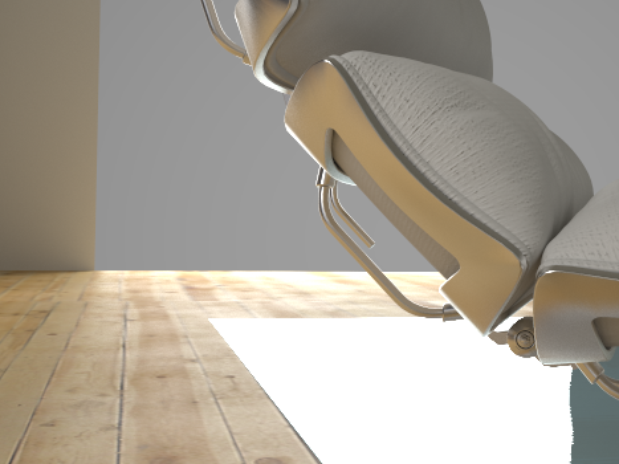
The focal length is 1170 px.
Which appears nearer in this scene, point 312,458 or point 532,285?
point 532,285

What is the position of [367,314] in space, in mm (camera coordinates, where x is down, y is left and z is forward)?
(256, -182, 3648)

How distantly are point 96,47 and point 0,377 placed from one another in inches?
154

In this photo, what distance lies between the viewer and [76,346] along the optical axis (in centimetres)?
276

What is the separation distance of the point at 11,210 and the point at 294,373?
3877 mm

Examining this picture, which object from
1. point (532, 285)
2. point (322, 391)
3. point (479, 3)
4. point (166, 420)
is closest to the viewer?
point (532, 285)

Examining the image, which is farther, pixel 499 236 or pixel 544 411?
pixel 544 411

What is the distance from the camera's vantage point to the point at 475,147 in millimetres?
478

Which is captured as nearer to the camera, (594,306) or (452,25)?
(594,306)

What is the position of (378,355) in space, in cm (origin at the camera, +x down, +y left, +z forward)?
(28, -15, 262)

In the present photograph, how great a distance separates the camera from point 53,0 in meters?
5.93

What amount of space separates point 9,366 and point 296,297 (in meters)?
1.99

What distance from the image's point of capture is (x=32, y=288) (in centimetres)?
468

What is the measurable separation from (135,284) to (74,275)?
2.36ft

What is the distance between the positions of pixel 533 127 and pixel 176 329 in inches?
105

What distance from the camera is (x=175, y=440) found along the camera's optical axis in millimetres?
1660

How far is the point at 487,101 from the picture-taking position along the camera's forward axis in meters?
0.51

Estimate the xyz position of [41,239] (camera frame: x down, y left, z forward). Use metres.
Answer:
(0.03, 1.31, 5.95)

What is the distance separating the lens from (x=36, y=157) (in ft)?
19.5

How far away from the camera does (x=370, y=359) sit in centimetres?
255

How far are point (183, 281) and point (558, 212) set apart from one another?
4710mm

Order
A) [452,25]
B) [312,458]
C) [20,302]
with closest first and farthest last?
1. [452,25]
2. [312,458]
3. [20,302]

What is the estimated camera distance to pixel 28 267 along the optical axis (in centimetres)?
594
